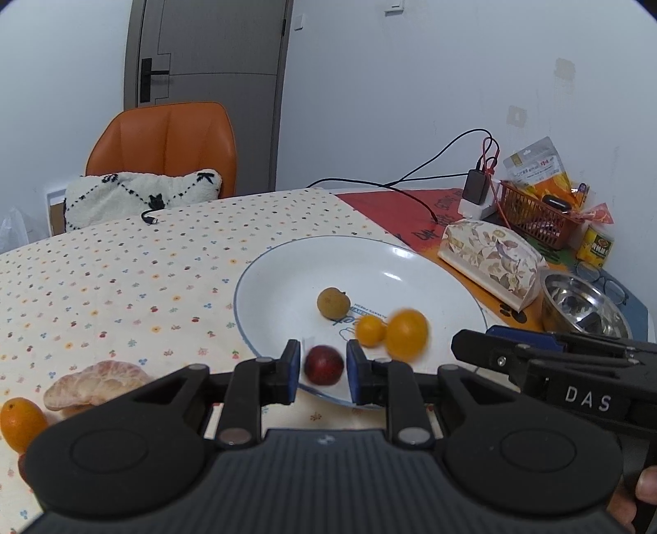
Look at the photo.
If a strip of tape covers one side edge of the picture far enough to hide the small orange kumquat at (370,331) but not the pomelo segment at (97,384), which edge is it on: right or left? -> right
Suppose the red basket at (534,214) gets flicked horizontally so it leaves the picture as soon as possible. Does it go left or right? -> right
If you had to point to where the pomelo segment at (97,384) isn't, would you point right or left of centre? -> right
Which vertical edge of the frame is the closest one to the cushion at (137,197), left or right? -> left
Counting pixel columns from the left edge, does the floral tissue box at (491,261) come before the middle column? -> no
